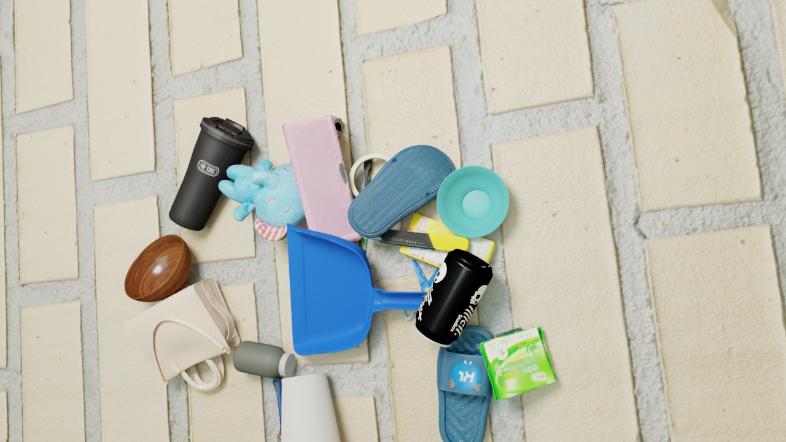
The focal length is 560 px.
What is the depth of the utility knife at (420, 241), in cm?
97.2
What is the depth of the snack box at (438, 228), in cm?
97.8
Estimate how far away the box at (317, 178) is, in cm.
100.4
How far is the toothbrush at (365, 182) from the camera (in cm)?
104.2
